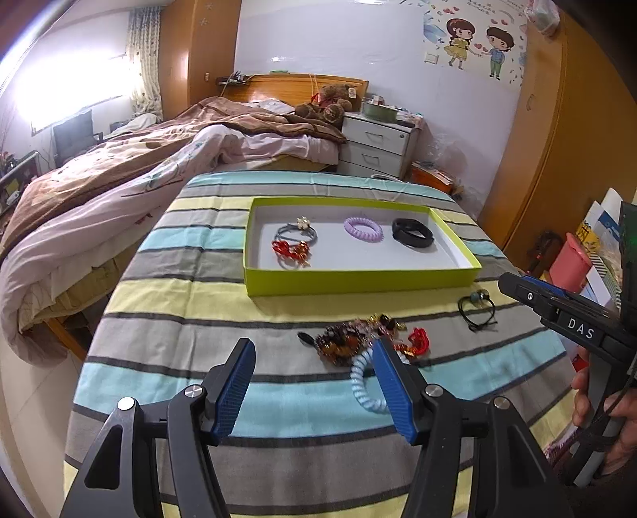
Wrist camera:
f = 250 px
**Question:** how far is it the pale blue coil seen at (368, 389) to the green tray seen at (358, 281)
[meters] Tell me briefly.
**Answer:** Roughly 0.102 m in a straight line.

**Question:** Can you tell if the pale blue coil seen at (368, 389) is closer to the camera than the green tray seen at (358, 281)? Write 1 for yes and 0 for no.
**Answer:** 1

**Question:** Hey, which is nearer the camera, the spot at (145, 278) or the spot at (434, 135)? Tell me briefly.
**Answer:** Closer: the spot at (145, 278)

